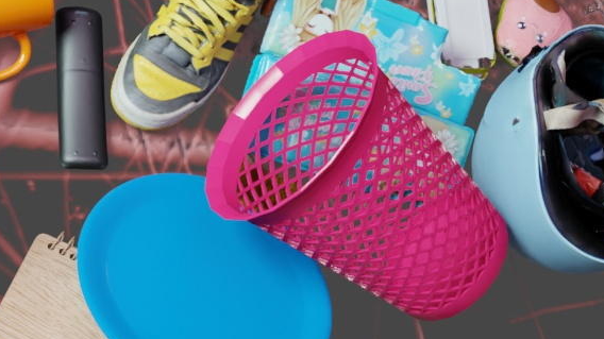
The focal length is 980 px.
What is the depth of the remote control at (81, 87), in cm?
84.6
